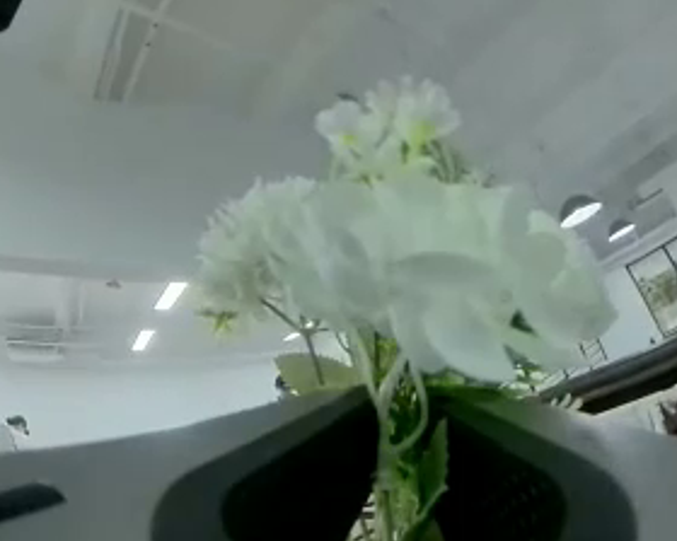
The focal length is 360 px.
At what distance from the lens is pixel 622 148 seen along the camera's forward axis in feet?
14.00

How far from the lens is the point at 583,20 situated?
249.4 centimetres

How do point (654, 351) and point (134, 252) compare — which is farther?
point (134, 252)

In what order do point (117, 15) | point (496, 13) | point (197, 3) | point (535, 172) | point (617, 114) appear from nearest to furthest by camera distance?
point (117, 15) < point (197, 3) < point (496, 13) < point (617, 114) < point (535, 172)

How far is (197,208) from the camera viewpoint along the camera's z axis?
252.6 centimetres

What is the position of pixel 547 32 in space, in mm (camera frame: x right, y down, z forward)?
(1963, -2245, 2639)

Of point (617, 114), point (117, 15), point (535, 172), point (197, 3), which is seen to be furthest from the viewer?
point (535, 172)

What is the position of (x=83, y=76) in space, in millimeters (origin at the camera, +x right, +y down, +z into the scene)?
(-1785, -1222, 2055)

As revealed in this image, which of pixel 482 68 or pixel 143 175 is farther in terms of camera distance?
pixel 482 68

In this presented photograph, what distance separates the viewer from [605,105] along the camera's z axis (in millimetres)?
3483

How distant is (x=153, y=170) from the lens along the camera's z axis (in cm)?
239.4

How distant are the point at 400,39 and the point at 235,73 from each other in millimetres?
1387

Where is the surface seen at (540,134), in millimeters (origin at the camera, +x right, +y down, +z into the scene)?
(2540, -1685, 3932)

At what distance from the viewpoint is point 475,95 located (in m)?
3.30

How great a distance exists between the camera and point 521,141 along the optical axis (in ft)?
13.21

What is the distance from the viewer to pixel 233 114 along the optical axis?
9.636 ft

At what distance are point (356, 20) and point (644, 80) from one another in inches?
147.76

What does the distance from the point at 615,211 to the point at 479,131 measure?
3450 millimetres

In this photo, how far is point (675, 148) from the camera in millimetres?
4208

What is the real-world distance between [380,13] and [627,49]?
2.93 m

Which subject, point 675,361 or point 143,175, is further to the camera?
point 143,175

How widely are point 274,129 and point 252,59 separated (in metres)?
0.72

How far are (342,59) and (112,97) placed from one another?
1.81 meters
